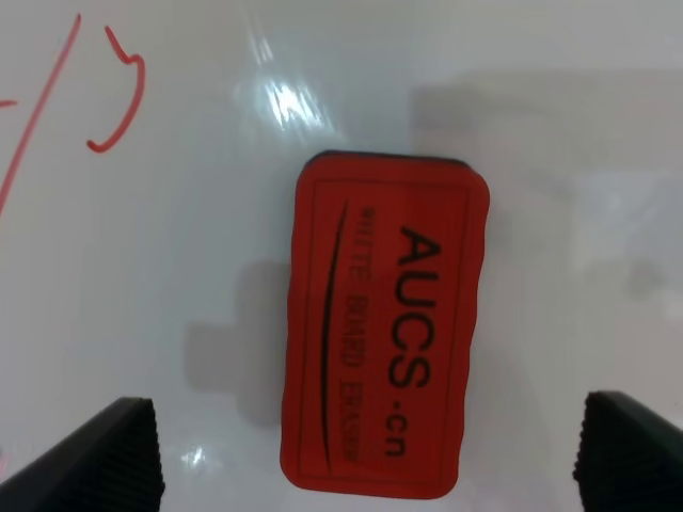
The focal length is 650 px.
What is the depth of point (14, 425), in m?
0.218
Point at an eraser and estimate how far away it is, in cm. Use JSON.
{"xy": [386, 325], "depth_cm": 18.8}
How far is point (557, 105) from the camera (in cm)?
19.7
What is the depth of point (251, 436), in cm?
21.8
